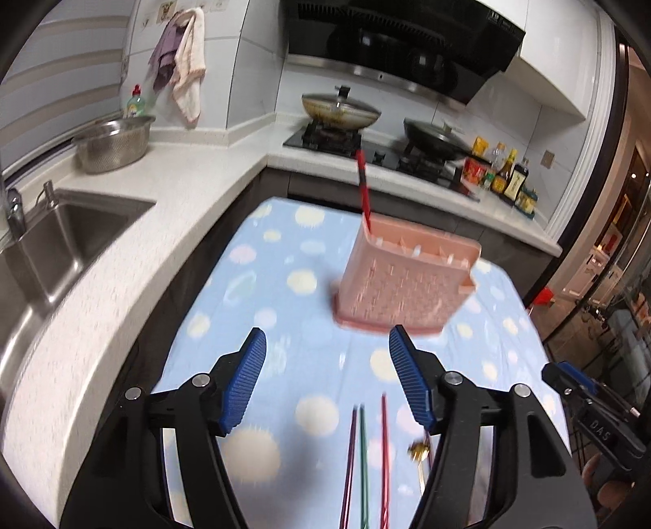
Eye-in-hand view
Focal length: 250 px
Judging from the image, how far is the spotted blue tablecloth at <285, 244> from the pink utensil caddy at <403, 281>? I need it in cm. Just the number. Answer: 24.2
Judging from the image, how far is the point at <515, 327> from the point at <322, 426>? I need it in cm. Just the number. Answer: 46.0
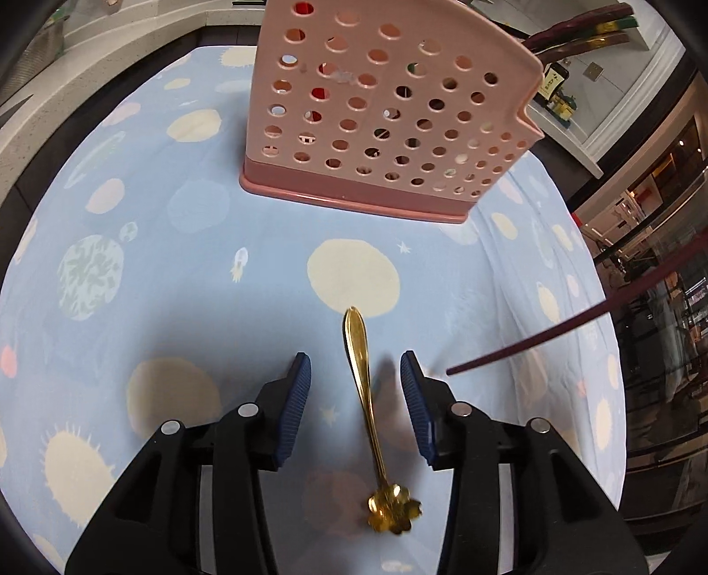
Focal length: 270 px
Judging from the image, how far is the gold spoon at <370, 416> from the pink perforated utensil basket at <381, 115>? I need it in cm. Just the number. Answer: 15.0
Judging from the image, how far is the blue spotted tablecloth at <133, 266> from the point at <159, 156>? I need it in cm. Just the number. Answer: 9.2
